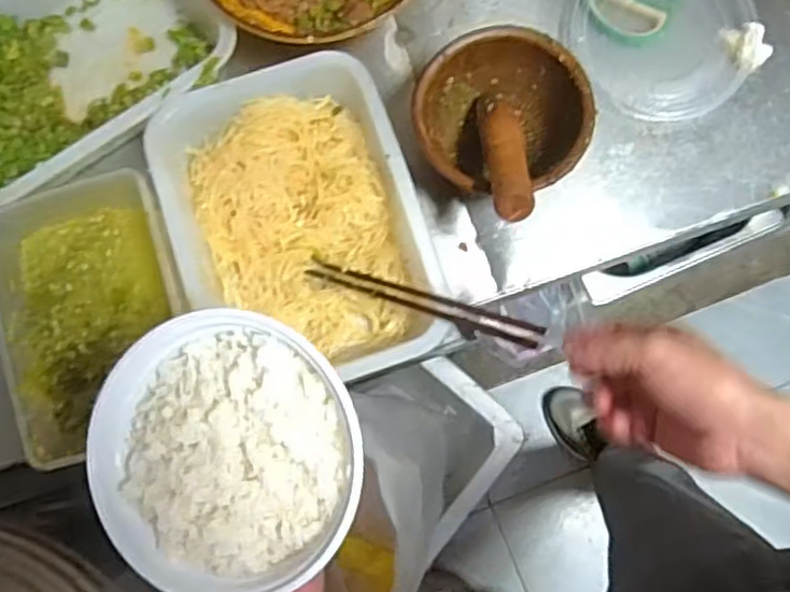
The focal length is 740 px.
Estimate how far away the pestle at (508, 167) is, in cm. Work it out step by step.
Opposite edges: (496, 100), (517, 222)
Physical size ≈ 10.1 cm
Apparent size = √((517 − 496)² + (222 − 100)²) = 124 px
Distance from the camera = focal length × physical size ÷ apparent size = 740 × 10.1 ÷ 124 = 60.3 cm
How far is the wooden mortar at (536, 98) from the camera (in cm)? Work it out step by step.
Opposite edges: (411, 111), (597, 111)
Physical size ≈ 16.6 cm
Apparent size = 597 − 411 = 186 px
Distance from the camera = focal length × physical size ÷ apparent size = 740 × 16.6 ÷ 186 = 66.0 cm
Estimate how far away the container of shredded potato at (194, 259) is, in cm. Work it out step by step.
Opposite edges: (245, 75), (347, 383)
Physical size ≈ 28.4 cm
Apparent size = √((347 − 245)² + (383 − 75)²) = 324 px
Distance from the camera = focal length × physical size ÷ apparent size = 740 × 28.4 ÷ 324 = 64.9 cm
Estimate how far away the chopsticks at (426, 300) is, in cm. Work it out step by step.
Opposite edges: (312, 266), (543, 342)
Physical size ≈ 20.5 cm
Apparent size = √((543 − 312)² + (342 − 266)²) = 243 px
Distance from the camera = focal length × physical size ÷ apparent size = 740 × 20.5 ÷ 243 = 62.4 cm
